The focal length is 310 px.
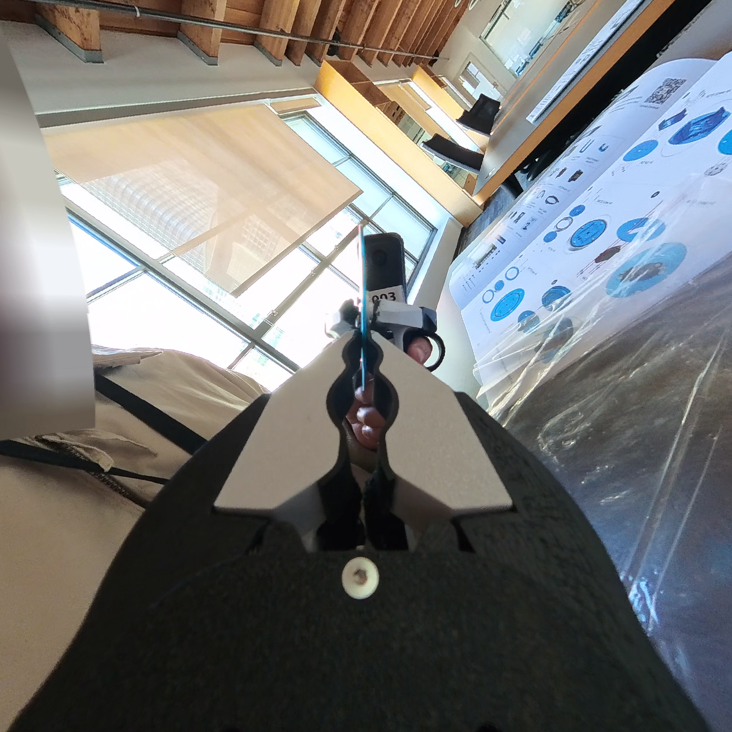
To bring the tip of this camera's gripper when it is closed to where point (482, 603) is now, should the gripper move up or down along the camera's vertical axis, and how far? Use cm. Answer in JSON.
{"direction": "down", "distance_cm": 5.1}

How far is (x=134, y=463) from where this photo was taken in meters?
0.230

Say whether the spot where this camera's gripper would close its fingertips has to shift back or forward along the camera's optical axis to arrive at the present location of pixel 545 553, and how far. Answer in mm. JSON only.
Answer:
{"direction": "back", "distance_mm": 96}

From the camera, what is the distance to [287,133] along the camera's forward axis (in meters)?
3.231

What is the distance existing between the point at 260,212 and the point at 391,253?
257.5cm

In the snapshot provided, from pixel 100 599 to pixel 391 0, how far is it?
7.060 metres

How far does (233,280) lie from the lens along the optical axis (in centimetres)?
201.1

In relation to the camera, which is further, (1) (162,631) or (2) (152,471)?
(2) (152,471)

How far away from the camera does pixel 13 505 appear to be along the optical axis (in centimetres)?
17.1

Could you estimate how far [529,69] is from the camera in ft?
8.315

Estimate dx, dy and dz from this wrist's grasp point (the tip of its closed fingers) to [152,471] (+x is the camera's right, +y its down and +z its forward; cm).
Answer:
(-16.1, 9.5, 8.0)

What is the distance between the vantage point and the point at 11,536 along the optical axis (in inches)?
6.35

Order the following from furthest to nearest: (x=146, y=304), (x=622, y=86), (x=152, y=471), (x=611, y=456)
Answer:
(x=146, y=304), (x=622, y=86), (x=152, y=471), (x=611, y=456)

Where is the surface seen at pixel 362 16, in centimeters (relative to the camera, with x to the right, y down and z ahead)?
(-5.2, -502.9, 442.0)

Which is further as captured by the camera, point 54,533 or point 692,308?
point 54,533

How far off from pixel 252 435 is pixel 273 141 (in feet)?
12.351

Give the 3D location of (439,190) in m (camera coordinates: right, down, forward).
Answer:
(1.030, -2.458, 4.310)

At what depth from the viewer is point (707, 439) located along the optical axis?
11.2cm

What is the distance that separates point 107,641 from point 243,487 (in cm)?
2.9

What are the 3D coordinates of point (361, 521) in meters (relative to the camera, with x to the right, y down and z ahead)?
(-0.004, 0.132, 0.259)

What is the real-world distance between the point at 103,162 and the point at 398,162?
138.48 inches

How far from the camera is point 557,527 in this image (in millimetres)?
60

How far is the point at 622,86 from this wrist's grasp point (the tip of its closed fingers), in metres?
0.978

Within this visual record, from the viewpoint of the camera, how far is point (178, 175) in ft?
7.048

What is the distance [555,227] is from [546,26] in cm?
760.5

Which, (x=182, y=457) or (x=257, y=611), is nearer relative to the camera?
(x=257, y=611)

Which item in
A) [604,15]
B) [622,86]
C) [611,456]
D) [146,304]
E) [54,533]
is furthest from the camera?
[146,304]
